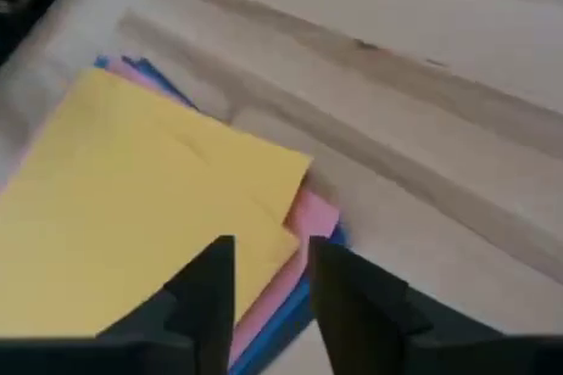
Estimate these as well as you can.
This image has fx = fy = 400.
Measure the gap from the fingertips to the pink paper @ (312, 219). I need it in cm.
About 7.1 centimeters.

